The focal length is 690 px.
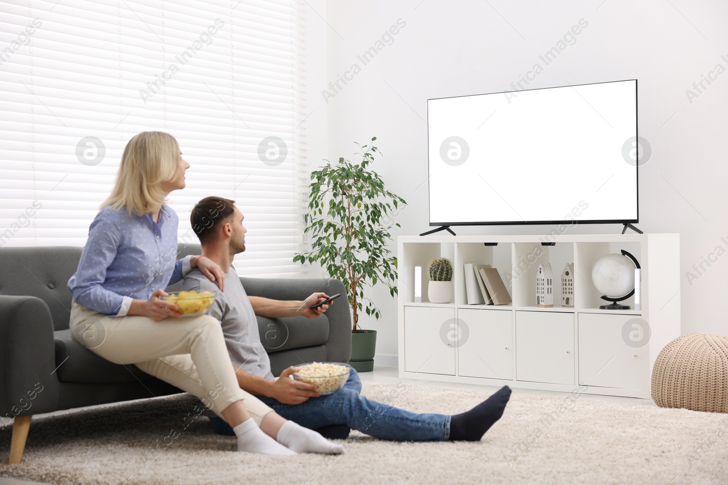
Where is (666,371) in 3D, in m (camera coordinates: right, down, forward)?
(1.24, 0.53, 2.83)

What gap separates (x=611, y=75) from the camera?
3.90 m

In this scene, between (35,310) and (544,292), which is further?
(544,292)

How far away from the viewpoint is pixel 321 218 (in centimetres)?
481

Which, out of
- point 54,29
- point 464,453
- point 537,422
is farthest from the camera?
point 54,29

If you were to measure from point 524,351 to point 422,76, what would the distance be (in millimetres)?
1958

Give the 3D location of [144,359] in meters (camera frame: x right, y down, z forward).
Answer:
(-0.68, 0.36, 2.15)

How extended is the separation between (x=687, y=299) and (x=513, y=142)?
1.25m

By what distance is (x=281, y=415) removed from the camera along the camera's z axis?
7.16 ft

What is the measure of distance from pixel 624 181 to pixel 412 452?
213 centimetres

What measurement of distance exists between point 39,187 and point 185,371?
162 centimetres

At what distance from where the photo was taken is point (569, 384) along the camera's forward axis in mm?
3496

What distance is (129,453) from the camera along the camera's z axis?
2189 millimetres

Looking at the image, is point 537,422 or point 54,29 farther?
point 54,29

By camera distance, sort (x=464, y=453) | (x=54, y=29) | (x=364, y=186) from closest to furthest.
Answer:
(x=464, y=453) → (x=54, y=29) → (x=364, y=186)

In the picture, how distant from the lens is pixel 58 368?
7.04 feet

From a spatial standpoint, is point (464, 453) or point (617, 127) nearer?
point (464, 453)

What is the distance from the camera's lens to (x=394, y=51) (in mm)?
4680

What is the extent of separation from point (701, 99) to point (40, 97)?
3336 millimetres

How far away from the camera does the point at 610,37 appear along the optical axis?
3.90m

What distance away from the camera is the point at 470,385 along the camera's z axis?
3758mm

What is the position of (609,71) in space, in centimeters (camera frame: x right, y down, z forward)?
(138, -97, 391)

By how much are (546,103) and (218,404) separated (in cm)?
253
